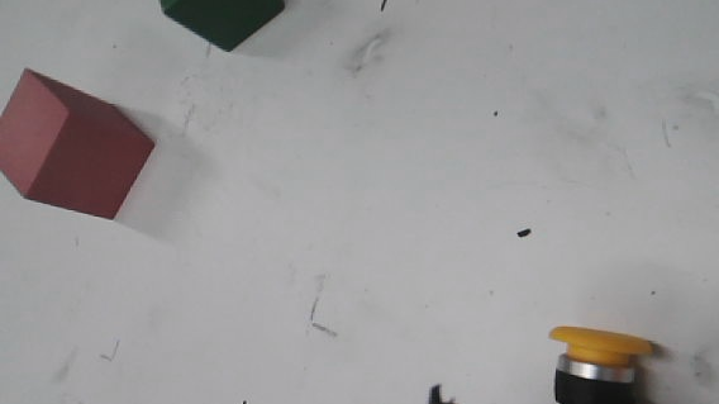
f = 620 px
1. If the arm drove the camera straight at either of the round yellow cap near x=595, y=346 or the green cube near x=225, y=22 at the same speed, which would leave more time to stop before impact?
The green cube.
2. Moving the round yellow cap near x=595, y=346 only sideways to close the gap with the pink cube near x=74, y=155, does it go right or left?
Left.
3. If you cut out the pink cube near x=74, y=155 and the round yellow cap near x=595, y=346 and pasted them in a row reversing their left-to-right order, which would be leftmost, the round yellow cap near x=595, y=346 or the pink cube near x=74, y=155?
The round yellow cap.
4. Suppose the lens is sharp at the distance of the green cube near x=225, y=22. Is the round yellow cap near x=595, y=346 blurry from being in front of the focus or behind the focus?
In front of the focus.
